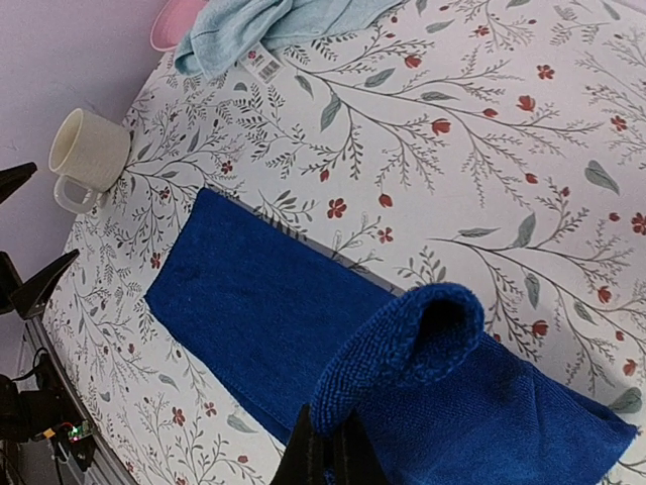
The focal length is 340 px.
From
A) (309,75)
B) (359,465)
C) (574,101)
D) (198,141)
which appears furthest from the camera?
(198,141)

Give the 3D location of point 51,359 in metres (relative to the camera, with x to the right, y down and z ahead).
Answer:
(-0.429, 0.187, 0.401)

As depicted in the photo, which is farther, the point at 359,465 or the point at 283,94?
the point at 283,94

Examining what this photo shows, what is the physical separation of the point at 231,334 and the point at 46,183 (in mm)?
429

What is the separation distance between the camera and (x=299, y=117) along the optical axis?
30.3 centimetres

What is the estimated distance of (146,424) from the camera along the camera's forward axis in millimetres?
300

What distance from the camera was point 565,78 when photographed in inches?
8.37

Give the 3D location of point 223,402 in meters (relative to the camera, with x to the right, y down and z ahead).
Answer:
(-0.089, 0.142, 0.270)

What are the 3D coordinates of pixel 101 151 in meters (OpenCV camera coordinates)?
(-0.283, -0.112, 0.363)

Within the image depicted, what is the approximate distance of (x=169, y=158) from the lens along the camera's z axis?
0.37m

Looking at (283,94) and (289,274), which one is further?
(283,94)

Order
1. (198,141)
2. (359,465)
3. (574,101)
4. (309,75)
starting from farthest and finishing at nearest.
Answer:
(198,141)
(309,75)
(574,101)
(359,465)

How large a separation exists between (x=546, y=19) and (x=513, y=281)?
0.24m

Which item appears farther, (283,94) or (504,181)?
(283,94)

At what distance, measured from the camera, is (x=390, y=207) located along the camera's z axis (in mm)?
251

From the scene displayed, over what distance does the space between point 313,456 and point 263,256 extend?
0.22 metres

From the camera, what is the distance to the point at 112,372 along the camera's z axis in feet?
1.10

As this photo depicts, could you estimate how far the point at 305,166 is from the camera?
28.8 cm

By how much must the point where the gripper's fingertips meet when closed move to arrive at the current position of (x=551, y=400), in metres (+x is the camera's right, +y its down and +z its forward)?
(0.138, 0.046, 0.071)

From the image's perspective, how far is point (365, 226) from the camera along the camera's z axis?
255 mm

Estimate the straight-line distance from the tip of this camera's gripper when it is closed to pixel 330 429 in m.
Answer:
0.02

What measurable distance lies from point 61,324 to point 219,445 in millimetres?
342

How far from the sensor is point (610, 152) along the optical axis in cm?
19.0

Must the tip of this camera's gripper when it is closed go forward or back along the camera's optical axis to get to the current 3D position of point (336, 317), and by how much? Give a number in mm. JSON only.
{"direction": "forward", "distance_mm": 149}

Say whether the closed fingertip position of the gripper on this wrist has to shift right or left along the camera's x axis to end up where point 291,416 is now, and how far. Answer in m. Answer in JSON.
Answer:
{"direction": "left", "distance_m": 0.027}

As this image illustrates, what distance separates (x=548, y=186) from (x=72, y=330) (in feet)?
1.89

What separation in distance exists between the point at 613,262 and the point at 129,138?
1.766 feet
